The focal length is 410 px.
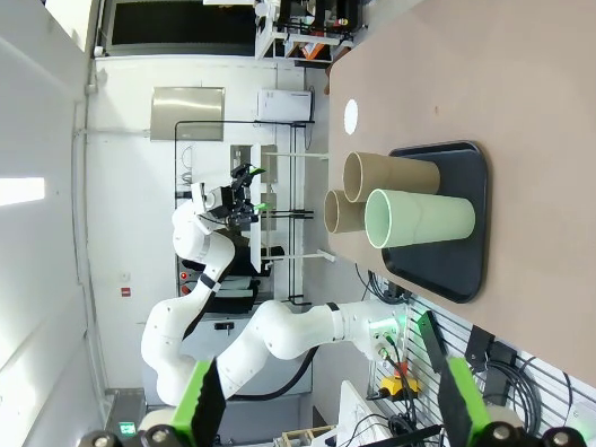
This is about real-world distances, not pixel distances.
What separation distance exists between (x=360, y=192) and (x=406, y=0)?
2.214 meters

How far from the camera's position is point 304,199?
4.434 metres

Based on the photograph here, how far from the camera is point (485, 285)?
0.572 m

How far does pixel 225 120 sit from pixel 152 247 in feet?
5.336

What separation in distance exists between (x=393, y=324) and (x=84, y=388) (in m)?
3.861

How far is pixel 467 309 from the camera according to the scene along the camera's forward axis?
0.612 metres

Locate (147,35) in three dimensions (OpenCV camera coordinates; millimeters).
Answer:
(-1739, -2193, 4111)

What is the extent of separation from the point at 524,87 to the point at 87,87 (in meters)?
4.602

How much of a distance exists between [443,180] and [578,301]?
0.339 metres

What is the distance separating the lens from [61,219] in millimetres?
3480

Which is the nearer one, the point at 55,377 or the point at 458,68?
the point at 458,68

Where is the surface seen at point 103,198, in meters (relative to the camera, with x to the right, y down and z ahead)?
(-2.176, -0.307, 4.160)

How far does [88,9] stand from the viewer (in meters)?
3.528

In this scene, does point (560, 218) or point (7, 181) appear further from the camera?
point (7, 181)

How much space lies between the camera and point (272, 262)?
14.319 feet

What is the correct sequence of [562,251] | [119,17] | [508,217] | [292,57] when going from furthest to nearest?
[119,17], [292,57], [508,217], [562,251]

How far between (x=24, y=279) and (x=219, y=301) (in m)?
2.006

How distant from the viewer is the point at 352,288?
125.88 inches

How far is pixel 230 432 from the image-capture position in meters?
4.413

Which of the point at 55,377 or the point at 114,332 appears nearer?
the point at 55,377

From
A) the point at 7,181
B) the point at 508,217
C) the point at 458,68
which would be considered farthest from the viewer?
the point at 7,181

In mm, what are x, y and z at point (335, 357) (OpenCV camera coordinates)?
(371, 1315, 3814)

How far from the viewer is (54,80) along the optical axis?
3.149 meters
